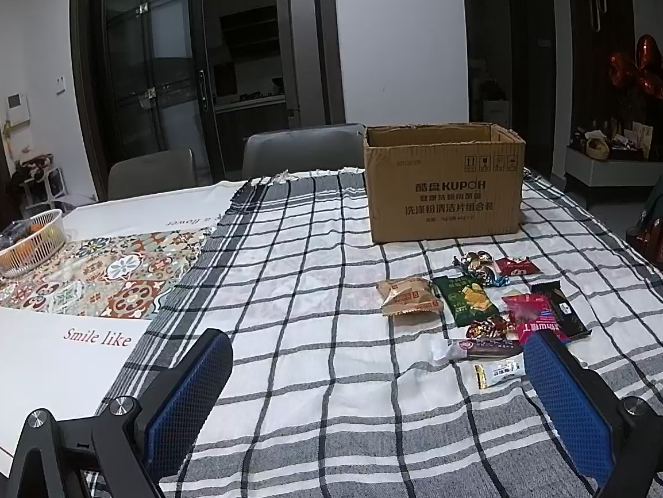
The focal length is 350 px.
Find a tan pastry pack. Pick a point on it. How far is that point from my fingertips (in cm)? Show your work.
Where the fingertips would meet: pixel (377, 323), depth ≈ 13.1 cm
Tan pastry pack: pixel (408, 294), depth ≈ 37.0 cm
Forward = object depth − fingertip depth = 37.0 − 13.1 = 23.9 cm
Right of the fingertips ≈ 3.3 cm
Down from the fingertips ≈ 3.2 cm
Total distance = √(forward² + right² + down²) = √(23.9² + 3.3² + 3.2²) = 24.3 cm
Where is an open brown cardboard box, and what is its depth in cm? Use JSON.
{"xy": [443, 184], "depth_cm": 49.4}
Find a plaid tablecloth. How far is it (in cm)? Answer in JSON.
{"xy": [325, 346], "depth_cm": 35.2}
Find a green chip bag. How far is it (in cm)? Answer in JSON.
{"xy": [465, 299], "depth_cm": 38.8}
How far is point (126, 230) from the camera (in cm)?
68.2
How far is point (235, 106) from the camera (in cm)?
331.8
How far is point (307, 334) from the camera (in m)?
0.369
